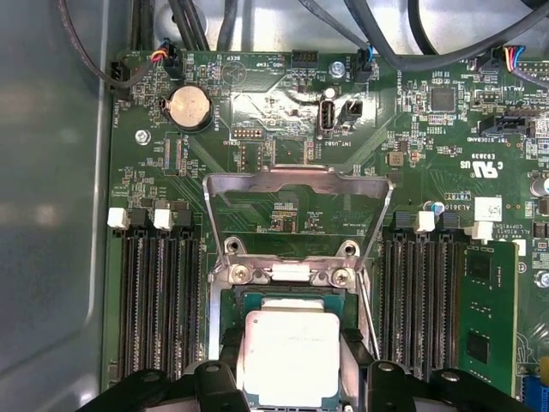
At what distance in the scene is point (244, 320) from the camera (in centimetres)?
15.8

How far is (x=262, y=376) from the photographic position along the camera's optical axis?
0.156m

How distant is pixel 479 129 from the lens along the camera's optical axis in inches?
6.42

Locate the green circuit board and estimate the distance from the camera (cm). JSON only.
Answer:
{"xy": [412, 146], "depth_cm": 16.4}

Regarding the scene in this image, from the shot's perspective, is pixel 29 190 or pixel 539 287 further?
pixel 539 287

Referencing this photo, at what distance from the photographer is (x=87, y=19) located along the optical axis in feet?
0.489

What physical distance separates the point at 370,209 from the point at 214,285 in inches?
3.24

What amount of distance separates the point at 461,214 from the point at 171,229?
13.7 centimetres

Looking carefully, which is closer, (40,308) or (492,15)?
(40,308)

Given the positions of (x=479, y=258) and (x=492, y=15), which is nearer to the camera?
(x=479, y=258)

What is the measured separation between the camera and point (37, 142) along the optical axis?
0.121 metres

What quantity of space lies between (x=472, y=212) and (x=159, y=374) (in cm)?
15.1

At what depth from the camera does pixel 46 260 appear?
5.05 inches

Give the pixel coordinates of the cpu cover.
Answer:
[296, 178]

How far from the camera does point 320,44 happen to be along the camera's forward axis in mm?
180

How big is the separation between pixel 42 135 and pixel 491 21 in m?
0.220

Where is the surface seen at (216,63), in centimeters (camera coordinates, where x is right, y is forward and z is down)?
(-2.8, 16.8, -7.2)

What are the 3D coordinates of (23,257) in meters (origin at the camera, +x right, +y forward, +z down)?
(-0.086, 0.116, 0.017)

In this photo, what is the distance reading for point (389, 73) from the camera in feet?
0.543
